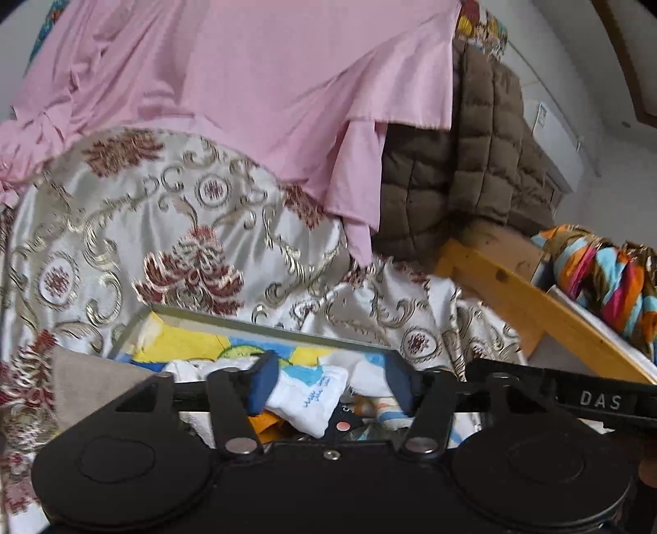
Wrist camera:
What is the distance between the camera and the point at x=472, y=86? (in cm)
Approximately 55.8 cm.
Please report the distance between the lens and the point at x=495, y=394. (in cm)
I'd say 8.1 cm.
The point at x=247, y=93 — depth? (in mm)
Close to 708 mm.
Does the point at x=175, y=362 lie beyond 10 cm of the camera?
yes
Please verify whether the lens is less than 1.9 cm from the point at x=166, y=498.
no
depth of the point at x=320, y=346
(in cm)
I'd say 41.1 cm.
